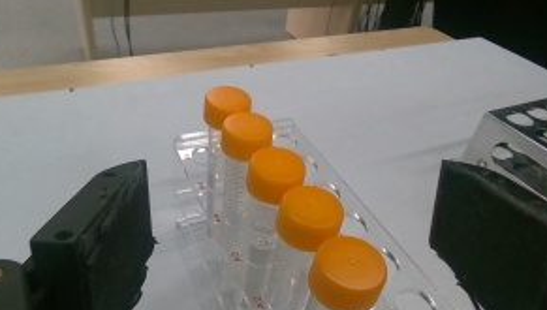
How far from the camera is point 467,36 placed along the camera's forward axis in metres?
1.436

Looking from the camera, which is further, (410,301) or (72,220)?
(410,301)

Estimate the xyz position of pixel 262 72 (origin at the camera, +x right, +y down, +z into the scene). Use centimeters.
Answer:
(-1.4, -9.5, 47.7)

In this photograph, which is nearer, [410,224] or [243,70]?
[410,224]

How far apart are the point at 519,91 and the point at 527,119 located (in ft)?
0.837

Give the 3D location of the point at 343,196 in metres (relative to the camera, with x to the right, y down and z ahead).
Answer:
(0.037, 0.022, 0.218)

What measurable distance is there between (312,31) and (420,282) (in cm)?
201.5

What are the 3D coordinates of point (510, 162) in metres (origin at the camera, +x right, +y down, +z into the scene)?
(0.167, 0.006, 0.298)

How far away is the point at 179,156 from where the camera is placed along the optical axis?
0.740 feet

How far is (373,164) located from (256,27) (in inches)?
88.74

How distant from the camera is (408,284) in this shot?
178 millimetres

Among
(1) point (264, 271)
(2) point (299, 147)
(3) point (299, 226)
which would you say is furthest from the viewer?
(2) point (299, 147)

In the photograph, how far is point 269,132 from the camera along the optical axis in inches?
6.45

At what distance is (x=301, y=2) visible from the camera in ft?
5.808

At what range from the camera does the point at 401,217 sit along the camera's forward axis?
313mm

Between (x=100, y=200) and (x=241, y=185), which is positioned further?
(x=241, y=185)

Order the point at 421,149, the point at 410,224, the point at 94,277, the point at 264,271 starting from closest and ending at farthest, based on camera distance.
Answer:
the point at 94,277 → the point at 264,271 → the point at 410,224 → the point at 421,149

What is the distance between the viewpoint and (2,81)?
0.428 metres

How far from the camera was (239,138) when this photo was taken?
0.159m

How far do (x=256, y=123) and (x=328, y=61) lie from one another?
380mm

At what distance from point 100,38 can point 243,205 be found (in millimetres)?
1602

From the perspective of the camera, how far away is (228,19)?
2519 mm

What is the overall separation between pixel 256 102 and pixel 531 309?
363 millimetres
